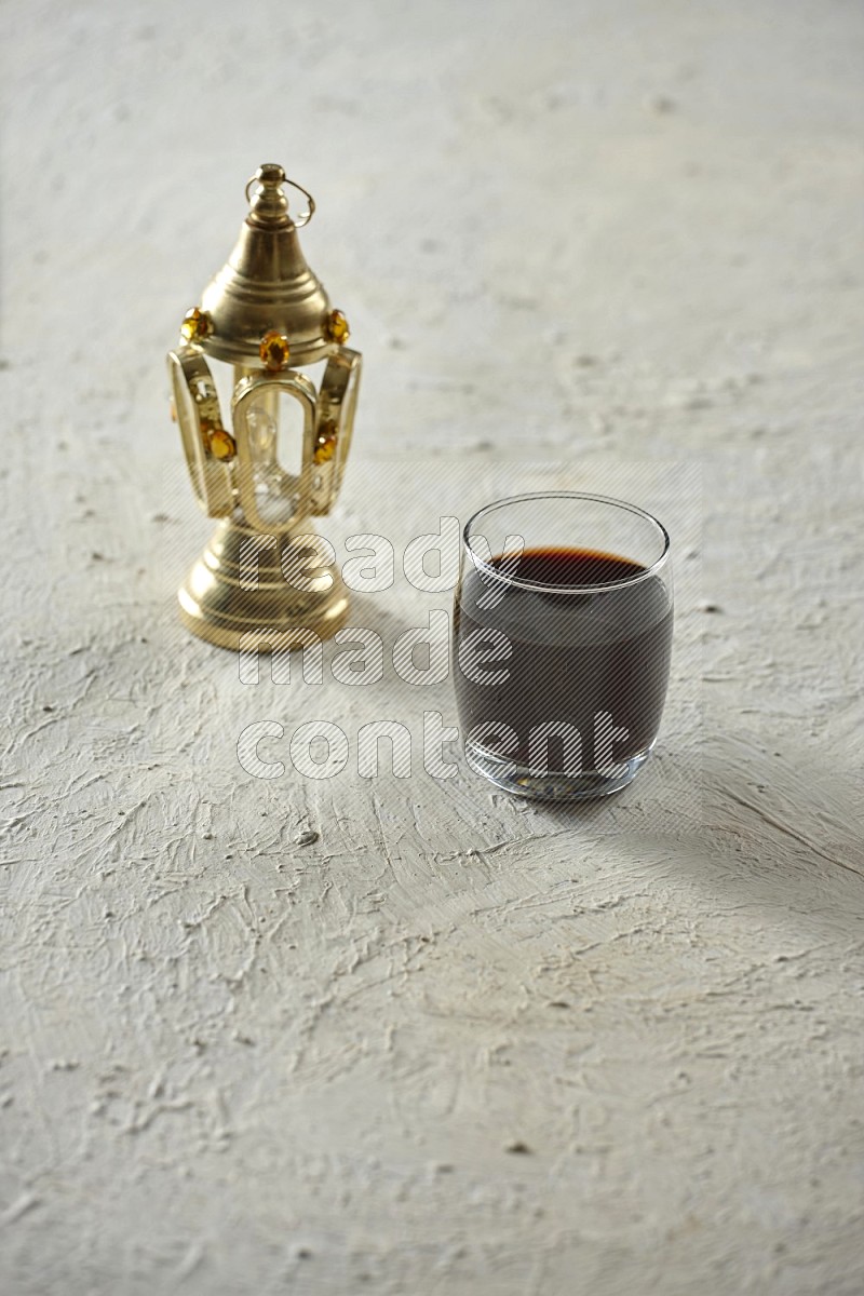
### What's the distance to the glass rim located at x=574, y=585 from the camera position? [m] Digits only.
0.735

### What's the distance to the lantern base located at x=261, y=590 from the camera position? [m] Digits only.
0.858

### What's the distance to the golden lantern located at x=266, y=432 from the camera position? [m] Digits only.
0.847

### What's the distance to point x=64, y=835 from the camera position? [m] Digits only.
0.762

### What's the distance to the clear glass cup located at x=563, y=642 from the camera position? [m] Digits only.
0.741

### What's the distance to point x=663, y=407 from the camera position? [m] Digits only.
1.049

